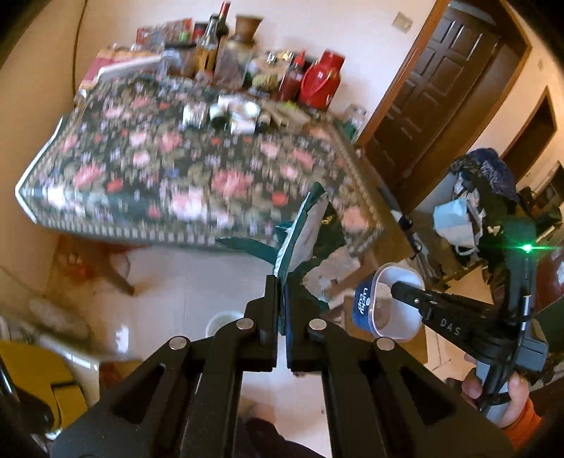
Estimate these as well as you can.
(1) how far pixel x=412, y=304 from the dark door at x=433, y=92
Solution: 1.881m
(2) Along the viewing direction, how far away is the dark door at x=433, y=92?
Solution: 1.156m
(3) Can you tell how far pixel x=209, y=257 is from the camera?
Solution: 1.001m
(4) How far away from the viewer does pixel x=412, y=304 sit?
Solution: 0.147m
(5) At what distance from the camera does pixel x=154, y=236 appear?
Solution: 0.317m
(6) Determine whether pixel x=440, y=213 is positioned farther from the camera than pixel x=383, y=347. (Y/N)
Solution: Y
